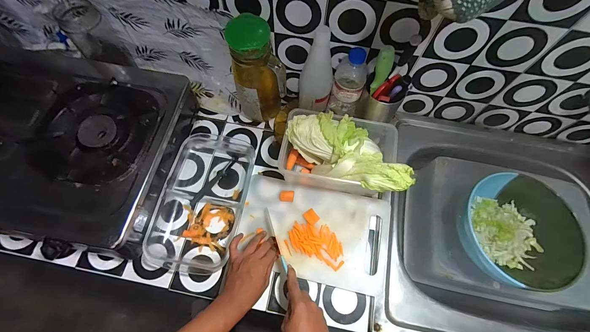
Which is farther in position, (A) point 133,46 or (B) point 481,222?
(A) point 133,46

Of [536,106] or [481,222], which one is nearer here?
[481,222]

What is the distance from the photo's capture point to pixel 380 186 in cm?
50.3

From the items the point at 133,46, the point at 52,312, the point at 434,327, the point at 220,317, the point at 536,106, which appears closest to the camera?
the point at 220,317

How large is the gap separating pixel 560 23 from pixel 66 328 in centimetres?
181.3

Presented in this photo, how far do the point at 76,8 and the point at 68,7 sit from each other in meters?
0.02

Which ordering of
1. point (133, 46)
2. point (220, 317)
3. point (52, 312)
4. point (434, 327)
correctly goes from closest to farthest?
point (220, 317) → point (434, 327) → point (133, 46) → point (52, 312)

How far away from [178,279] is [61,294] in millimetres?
1037

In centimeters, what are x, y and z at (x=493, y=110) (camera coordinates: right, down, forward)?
(46.4, -13.1, 62.7)

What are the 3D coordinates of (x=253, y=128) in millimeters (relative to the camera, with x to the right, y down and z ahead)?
(-104, -94, 677)

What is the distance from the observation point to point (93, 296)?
1164 mm

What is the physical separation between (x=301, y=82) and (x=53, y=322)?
1.45m

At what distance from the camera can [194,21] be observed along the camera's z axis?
54.6cm

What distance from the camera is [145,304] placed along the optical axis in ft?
3.84

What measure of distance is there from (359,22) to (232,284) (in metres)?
0.53

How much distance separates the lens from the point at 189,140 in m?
0.63

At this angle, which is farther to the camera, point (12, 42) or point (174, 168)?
point (12, 42)

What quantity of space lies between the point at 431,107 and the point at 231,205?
529 millimetres

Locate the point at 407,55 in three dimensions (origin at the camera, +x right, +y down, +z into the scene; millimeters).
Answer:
(205, -202, 491)

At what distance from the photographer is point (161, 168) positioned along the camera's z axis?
556 millimetres

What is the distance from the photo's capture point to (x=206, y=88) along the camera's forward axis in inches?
28.01

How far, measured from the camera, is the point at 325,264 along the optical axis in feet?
1.80

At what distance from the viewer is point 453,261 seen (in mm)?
525
